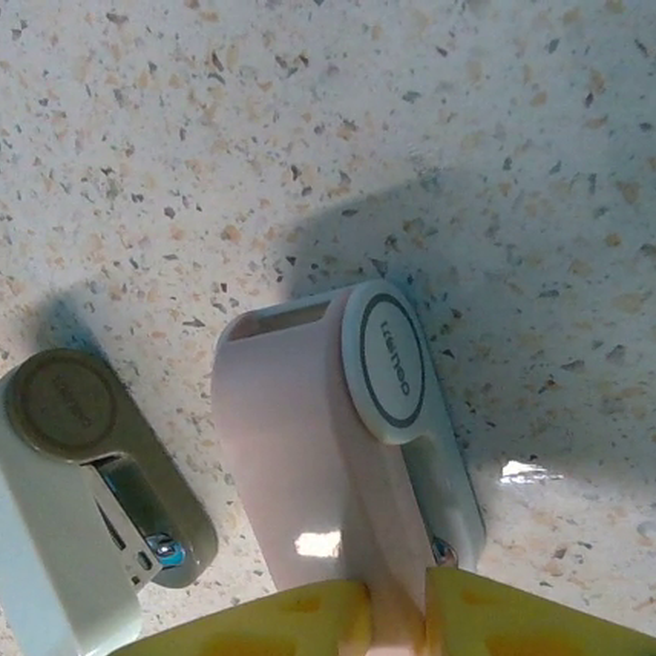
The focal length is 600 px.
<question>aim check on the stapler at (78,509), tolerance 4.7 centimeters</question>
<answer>no</answer>
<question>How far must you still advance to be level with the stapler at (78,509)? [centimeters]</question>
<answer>around 3.3 centimeters</answer>
